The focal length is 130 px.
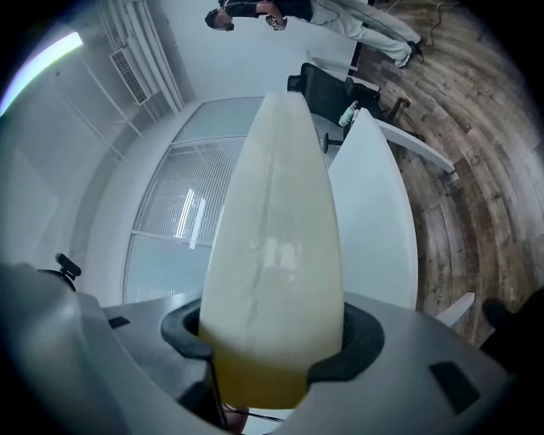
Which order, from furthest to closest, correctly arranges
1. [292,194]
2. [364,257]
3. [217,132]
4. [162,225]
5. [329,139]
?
[217,132], [329,139], [162,225], [364,257], [292,194]

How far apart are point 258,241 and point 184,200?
113.7cm

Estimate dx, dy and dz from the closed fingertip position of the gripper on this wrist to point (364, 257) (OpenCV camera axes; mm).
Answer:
(293, 61, 236)

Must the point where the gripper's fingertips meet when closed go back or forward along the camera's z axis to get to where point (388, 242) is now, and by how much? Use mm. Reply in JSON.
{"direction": "forward", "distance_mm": 152}

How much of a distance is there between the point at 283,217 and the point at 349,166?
1.817ft

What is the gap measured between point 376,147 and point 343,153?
21.7cm

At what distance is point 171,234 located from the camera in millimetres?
827

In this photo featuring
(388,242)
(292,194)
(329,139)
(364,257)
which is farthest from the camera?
(329,139)

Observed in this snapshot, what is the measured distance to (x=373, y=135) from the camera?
302mm

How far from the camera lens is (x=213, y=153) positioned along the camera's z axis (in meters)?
1.07

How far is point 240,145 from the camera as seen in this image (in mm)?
1087

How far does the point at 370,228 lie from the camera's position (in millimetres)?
333

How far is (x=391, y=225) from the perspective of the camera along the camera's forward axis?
0.25 m

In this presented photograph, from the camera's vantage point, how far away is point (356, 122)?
0.38 meters

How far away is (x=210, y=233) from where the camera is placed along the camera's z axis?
2.727 feet

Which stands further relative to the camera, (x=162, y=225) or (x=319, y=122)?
(x=319, y=122)

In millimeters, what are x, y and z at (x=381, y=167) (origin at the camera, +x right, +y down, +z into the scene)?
(314, -155, 288)

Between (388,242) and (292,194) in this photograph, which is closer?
(292,194)

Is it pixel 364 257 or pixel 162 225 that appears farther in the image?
pixel 162 225

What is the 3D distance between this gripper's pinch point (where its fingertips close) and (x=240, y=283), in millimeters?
59

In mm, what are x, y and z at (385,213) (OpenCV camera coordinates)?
(301, -21, 276)

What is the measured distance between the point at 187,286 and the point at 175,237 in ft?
1.21

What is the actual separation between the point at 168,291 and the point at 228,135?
1.46 metres

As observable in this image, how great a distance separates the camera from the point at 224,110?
1.31 metres

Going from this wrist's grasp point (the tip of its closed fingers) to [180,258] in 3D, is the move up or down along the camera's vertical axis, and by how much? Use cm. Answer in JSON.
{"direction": "down", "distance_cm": 20.8}

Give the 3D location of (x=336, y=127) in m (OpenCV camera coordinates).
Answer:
(0.699, -1.039, 1.135)

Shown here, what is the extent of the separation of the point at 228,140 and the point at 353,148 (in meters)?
1.14
